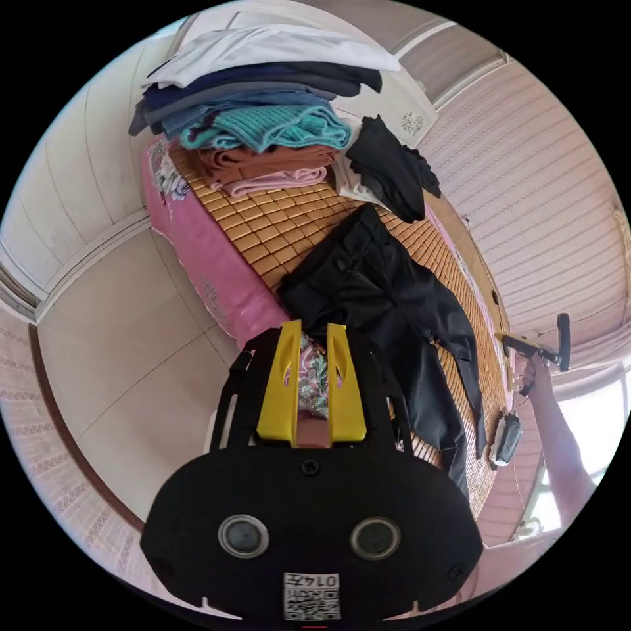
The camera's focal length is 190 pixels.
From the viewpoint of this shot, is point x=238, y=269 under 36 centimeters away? Yes.
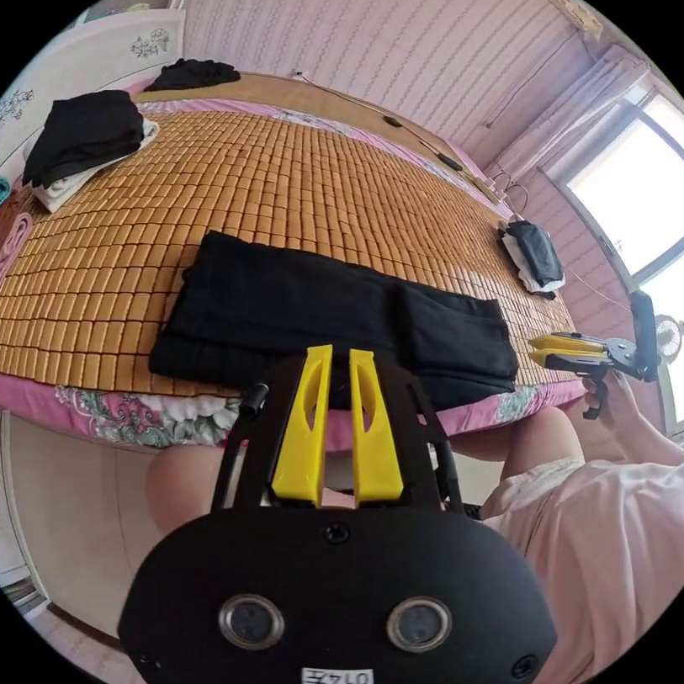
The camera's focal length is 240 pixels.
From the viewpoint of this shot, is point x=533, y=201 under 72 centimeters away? No.
